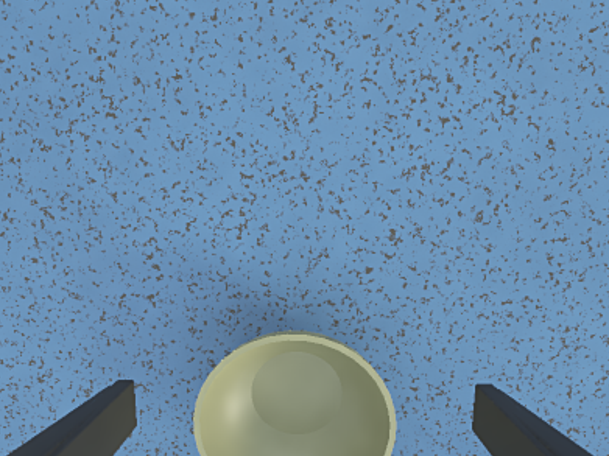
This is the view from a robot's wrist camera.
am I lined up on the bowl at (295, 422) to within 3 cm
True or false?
false
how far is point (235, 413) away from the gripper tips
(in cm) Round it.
10 cm
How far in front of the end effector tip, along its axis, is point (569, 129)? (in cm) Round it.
7 cm
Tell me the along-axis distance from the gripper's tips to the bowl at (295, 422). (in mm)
79 mm
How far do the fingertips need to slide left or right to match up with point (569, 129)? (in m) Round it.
0.13 m to the right
